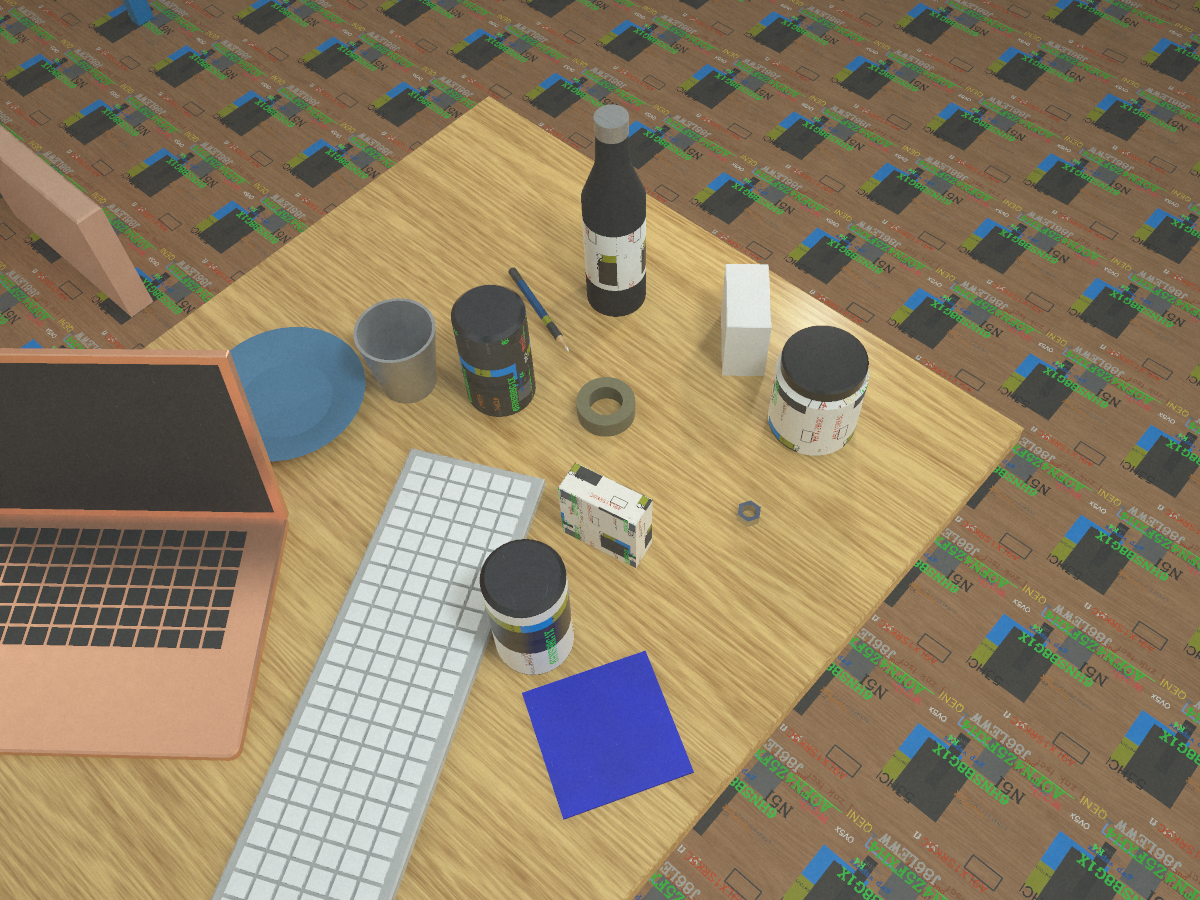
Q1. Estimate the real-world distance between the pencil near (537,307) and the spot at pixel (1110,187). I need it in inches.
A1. 64.7 inches.

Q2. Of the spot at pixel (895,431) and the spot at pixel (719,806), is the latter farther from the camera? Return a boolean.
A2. True

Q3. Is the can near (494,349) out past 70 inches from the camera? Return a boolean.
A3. False

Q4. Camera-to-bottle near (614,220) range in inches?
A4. 40.9 inches.

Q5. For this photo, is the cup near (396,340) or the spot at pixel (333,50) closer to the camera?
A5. The cup near (396,340).

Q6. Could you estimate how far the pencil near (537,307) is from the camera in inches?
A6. 45.4 inches.

